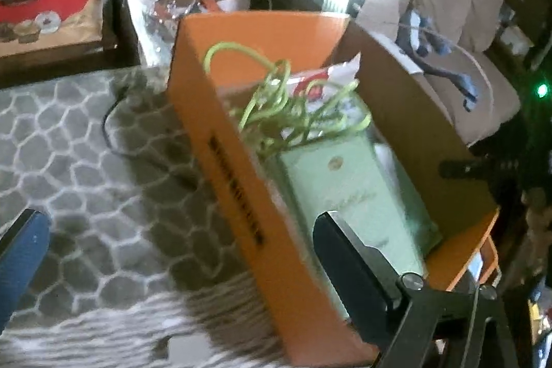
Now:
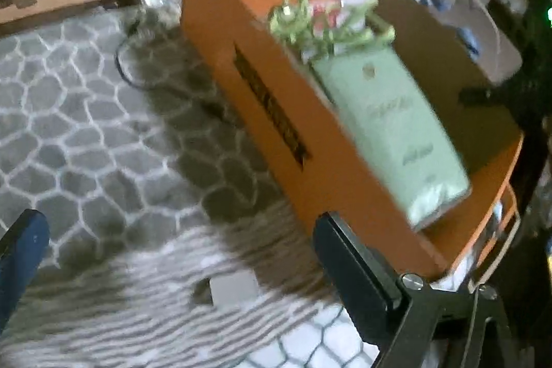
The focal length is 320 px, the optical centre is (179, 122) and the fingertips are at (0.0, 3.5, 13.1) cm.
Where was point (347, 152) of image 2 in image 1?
[293, 252]
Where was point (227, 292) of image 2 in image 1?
[183, 351]
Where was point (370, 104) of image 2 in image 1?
[329, 198]
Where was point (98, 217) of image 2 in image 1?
[75, 275]
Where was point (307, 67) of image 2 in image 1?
[275, 158]
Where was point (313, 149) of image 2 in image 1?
[270, 238]
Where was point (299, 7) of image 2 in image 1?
[277, 90]
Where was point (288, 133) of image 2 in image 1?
[250, 218]
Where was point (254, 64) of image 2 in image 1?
[225, 150]
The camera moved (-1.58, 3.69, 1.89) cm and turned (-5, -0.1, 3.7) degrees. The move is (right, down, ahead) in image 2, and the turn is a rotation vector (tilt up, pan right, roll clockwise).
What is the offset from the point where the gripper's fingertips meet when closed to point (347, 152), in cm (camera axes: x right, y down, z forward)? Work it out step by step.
Same point in image 1: (293, 252)
Lens distortion: too large to triangulate
Depth by eye: about 14.1 cm
Right of the camera: about 8.2 cm
Down from the camera: about 1.5 cm
From the fingertips = (right, down, depth) - fingertips = (8.2, 1.5, 14.1) - (0.0, 3.5, 13.1) = (8.2, -2.0, 1.0) cm
Between the fingers? no
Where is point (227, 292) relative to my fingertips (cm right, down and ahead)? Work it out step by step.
Same point in image 1: (183, 351)
Lens distortion: large, but it has little effect on this depth
Without the rotation = (183, 351) rotated by (5, 0.1, -3.7) degrees = (196, 310)
Parallax in x = 196 - 227 = -31 px
Pixels from centre = 196 - 179 = 17 px
Depth = (focal length * move right - pixels from centre * move ahead) / parallax = (320 * (-1.58) - 17 * 1.89) / (-31) = (-505.6 - 32.13) / (-31) = -537.73 / (-31) = 17.3 cm
Right of the camera: about 2.9 cm
Down from the camera: about 10.2 cm
From the fingertips = (right, down, depth) - fingertips = (2.9, 10.2, 17.3) - (0.0, 3.5, 13.1) = (2.9, 6.7, 4.2) cm
Between the fingers? no
